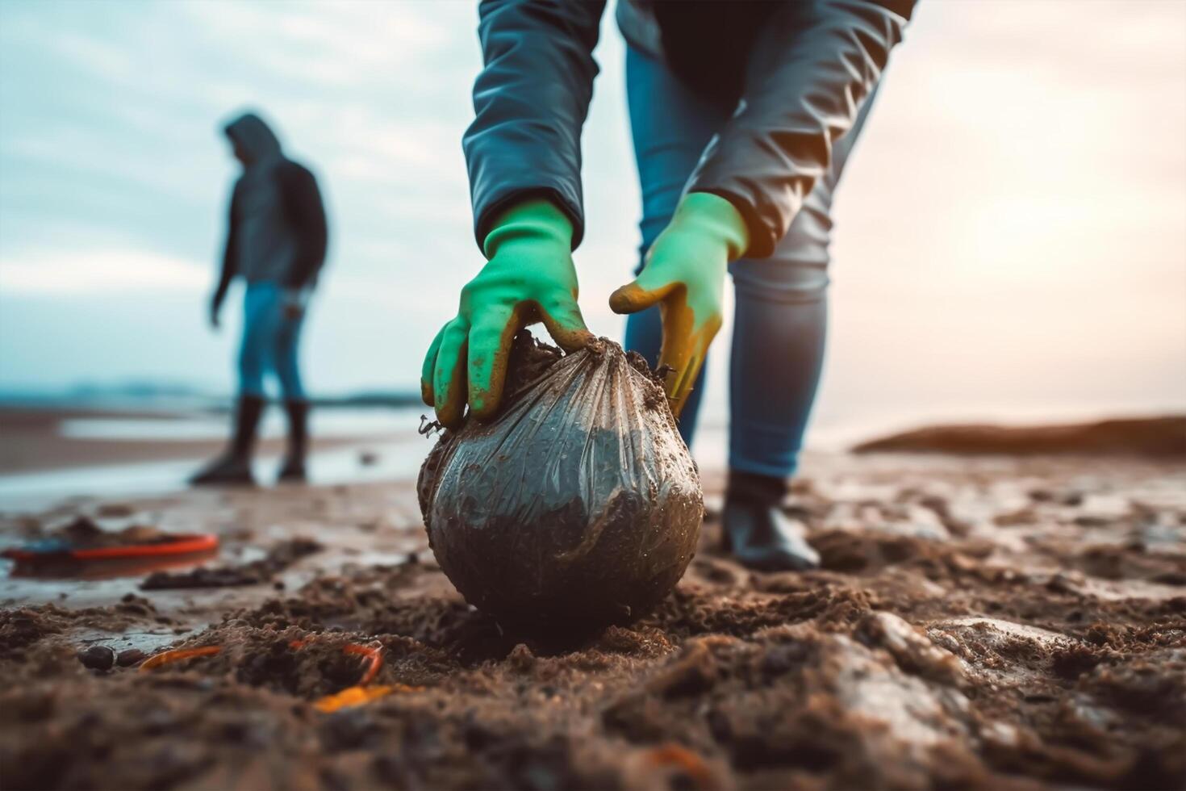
closest to lens, the jeans at <757, 282> or the mud clump:
mud clump
the green rubber glove at <505, 310> width (m):
0.129
the jacket cuff at <521, 196> width (m):
0.116
breadth of the rubber boot at <762, 525> (m):
0.127
farther target (the green rubber glove at <505, 310>, the rubber boot at <762, 525>):
rubber boot
